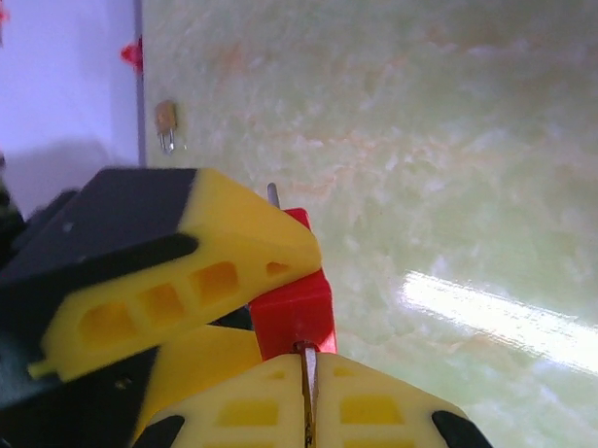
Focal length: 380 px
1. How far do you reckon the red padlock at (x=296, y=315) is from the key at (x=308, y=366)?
I'd say 1.3 cm.
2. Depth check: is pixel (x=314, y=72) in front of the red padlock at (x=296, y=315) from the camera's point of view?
No
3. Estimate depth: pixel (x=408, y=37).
The camera is 26.8 cm from pixel (x=408, y=37).
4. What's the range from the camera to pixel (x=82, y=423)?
It's roughly 10.8 cm from the lens.
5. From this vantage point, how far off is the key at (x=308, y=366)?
It's roughly 8.1 cm from the lens.
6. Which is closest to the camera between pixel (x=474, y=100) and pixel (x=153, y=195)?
Pixel (x=153, y=195) is nearer the lens.
